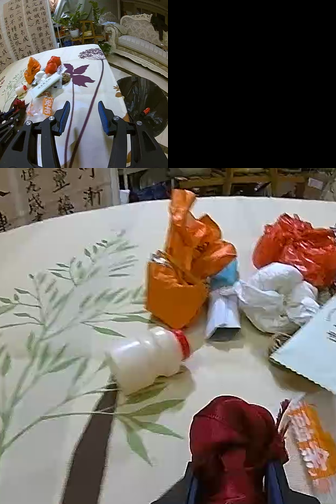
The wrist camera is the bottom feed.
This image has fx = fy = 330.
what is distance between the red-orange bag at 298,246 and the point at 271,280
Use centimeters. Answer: 4.8 centimeters
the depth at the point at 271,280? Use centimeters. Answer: 17.8 centimeters
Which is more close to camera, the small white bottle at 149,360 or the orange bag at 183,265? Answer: The small white bottle
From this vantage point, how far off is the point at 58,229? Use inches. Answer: 16.1 inches
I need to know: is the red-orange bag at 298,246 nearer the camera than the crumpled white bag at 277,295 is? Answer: Nope
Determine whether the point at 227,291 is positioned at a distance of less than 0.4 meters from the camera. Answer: Yep
